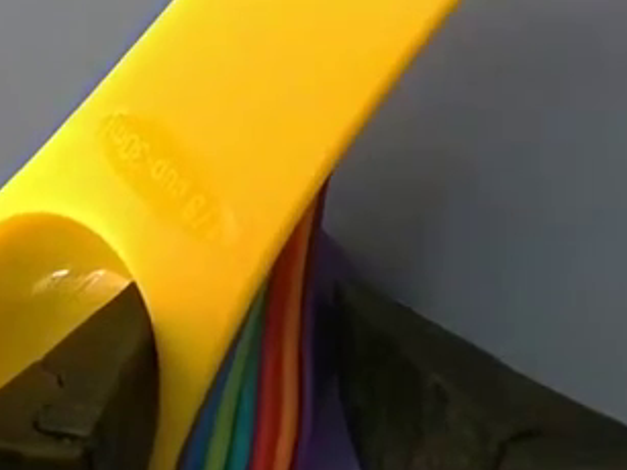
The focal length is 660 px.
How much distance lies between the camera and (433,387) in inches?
2.96

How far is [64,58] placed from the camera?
0.20m

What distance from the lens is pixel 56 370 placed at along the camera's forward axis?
6.9 centimetres

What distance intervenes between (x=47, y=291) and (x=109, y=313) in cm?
1.9

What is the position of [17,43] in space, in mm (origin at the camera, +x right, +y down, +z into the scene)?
(-99, -64, 206)

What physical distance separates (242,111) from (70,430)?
0.137ft

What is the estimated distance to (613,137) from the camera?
0.13 m

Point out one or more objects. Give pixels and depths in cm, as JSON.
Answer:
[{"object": "stacked handles", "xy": [264, 352], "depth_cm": 10.1}]

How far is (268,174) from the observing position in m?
0.08

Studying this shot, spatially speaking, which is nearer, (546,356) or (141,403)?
(141,403)

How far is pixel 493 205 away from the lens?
0.454ft

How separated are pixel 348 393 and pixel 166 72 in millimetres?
53

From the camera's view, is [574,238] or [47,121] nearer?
[574,238]

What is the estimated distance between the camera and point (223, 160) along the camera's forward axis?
0.08 meters

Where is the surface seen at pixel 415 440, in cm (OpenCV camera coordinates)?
(1.1, 2.3, 8.0)

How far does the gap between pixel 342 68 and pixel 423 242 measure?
0.07 metres

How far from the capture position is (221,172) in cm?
7.9

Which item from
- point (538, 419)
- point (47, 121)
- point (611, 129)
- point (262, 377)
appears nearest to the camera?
point (538, 419)
